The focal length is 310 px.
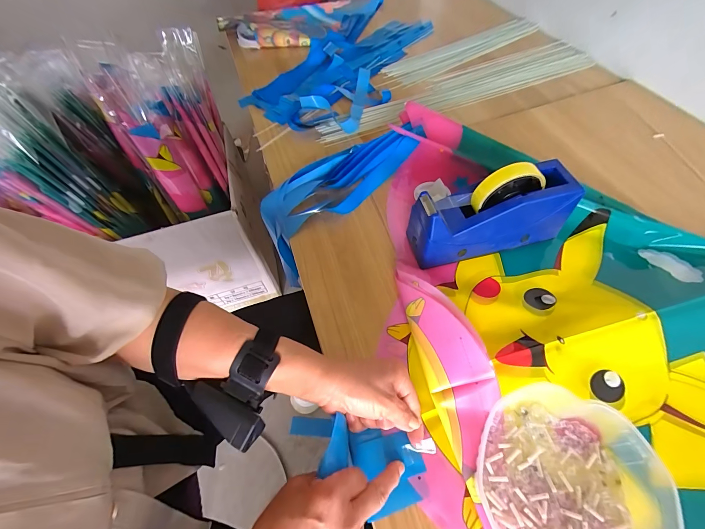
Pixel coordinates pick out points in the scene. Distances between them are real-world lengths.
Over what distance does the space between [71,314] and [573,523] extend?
1.442ft

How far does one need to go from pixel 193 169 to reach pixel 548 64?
856 millimetres

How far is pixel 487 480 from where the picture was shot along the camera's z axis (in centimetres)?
29.6

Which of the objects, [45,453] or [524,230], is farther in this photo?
[524,230]

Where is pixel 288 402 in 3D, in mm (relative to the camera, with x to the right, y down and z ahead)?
(-168, 365, 829)

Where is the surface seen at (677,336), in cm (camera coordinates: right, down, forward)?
(37.4, 8.4, 36.3)

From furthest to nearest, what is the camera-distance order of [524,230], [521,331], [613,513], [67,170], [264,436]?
[264,436]
[67,170]
[524,230]
[521,331]
[613,513]

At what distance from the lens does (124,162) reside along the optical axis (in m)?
0.772

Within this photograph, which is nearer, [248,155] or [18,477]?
[18,477]

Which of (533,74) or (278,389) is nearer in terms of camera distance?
(278,389)

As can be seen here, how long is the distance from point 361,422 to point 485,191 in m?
0.296

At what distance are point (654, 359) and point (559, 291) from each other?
0.113m

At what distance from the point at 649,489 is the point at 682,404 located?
11.3cm

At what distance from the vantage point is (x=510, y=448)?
0.312 metres

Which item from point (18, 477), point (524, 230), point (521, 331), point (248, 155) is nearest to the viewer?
point (18, 477)

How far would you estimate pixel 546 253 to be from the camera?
471mm

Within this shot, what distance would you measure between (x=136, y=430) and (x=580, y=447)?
0.444 m

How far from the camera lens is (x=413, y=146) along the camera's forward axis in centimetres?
54.0

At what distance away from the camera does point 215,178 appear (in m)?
0.765

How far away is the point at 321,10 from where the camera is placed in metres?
1.035

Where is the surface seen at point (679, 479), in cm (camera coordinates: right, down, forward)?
(31.2, 20.5, 30.0)

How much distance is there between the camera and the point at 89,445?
21.5cm

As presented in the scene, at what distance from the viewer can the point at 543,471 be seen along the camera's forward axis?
0.990 ft
